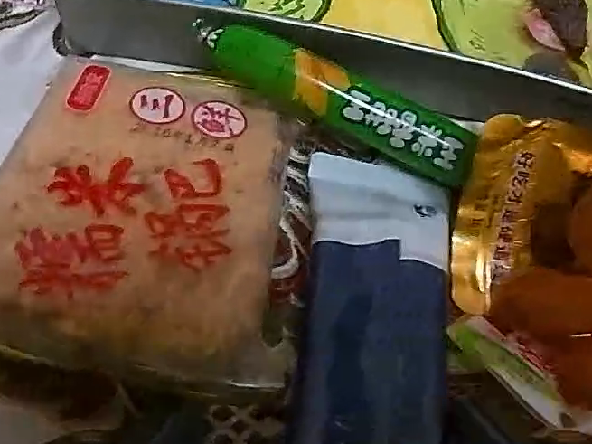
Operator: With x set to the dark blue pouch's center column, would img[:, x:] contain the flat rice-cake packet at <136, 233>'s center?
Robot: No
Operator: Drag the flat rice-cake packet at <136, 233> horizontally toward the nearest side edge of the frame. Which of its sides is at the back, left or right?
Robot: Right
